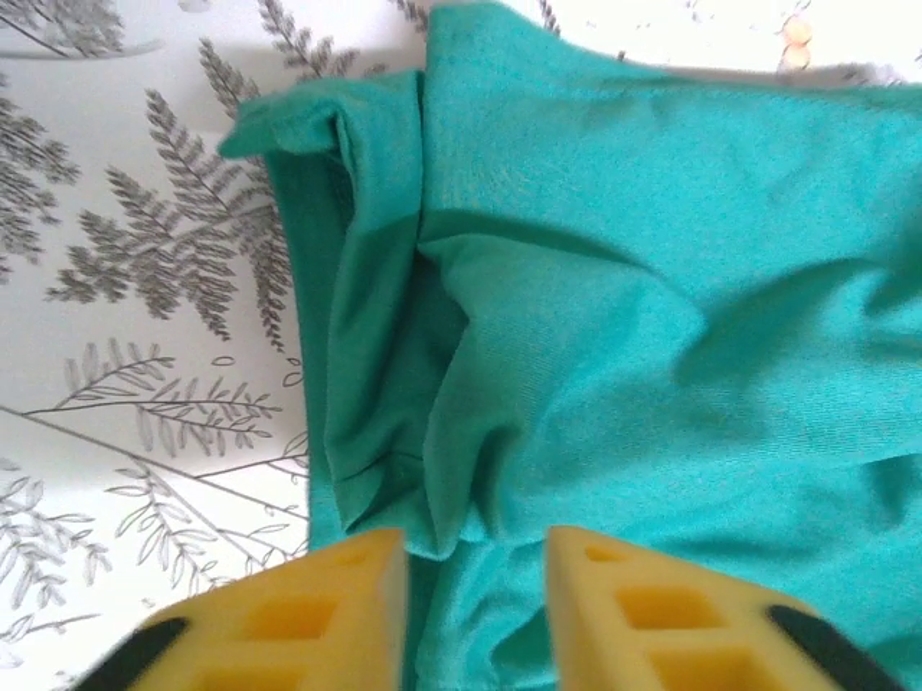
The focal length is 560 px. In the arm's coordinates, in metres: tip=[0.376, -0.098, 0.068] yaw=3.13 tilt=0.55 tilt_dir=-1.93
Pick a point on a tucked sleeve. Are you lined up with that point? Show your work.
Tucked sleeve: pixel (360, 275)
Going straight down, the gripper lands at: (452, 518)
Gap right in the picture ≈ -0.019 m
Gap up in the picture ≈ 0.053 m
Picture right, in the arm's axes = (cos(yaw), sin(yaw)) = (cos(3.13), sin(3.13)) = (-1.000, 0.012)
Picture up, in the arm's axes = (-sin(yaw), cos(yaw)) = (-0.012, -1.000)
Move = gap right · picture right + gap up · picture up = -0.019 · (-1.000, 0.012) + 0.053 · (-0.012, -1.000) = (0.018, -0.053) m
Target = tip + move = (0.376, -0.098) + (0.018, -0.053) = (0.394, -0.151) m
Distance to move = √(0.018² + (-0.053)²) = 0.056 m
Lined up (within 0.02 m)? 0.056 ≥ 0.02, so no
